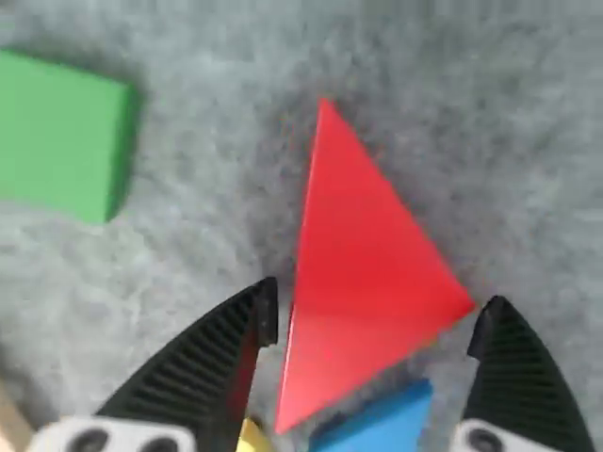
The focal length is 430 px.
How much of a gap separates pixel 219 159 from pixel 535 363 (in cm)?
8.9

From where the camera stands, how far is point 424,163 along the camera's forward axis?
0.12 m

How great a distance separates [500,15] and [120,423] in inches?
4.73

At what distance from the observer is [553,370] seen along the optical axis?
8.9 cm

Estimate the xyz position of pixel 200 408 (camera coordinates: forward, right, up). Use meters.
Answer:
(0.081, -0.018, -0.035)

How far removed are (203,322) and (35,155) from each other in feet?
0.20

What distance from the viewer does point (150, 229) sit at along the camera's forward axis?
0.12 metres

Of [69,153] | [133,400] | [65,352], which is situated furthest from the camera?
[65,352]

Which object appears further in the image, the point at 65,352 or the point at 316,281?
the point at 65,352

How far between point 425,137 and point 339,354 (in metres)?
0.06

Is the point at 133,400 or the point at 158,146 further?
the point at 158,146

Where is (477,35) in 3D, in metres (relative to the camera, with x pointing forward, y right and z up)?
(0.106, 0.044, 0.046)

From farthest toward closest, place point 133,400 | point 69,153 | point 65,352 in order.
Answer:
point 65,352
point 69,153
point 133,400

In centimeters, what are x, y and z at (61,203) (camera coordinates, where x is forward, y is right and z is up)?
(11.1, -6.1, 0.4)

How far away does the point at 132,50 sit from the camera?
0.358 ft

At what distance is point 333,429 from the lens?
0.14m

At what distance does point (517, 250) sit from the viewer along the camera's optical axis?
0.12 meters

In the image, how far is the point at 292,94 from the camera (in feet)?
0.36

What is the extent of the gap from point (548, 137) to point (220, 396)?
0.10 metres

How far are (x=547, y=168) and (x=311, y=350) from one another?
8.1 centimetres

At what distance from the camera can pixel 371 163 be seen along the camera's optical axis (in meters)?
0.11

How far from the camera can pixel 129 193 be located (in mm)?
120
